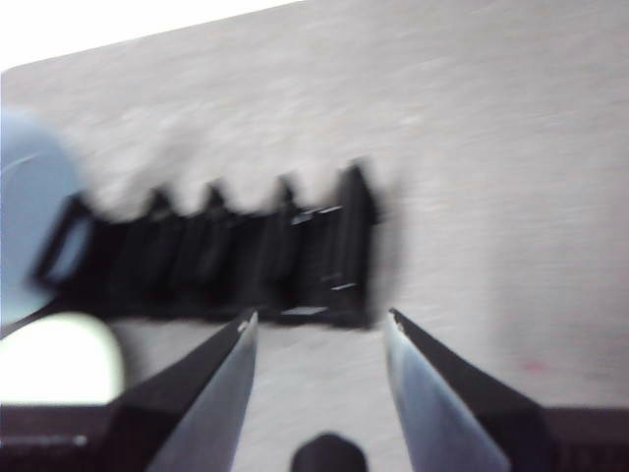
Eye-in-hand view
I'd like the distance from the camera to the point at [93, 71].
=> approximately 0.753 m
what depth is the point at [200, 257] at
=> approximately 0.371 m
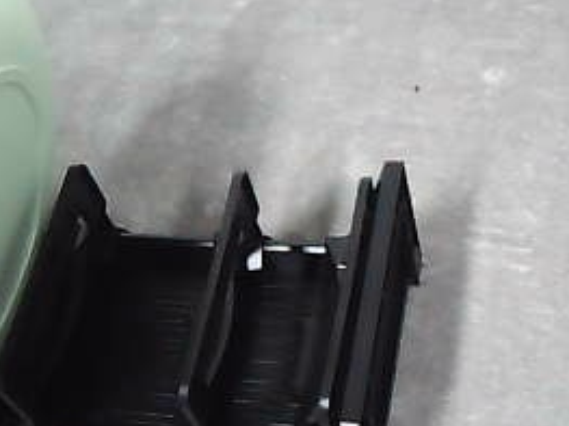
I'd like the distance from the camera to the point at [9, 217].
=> approximately 0.385 m
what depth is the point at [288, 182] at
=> approximately 0.497 m
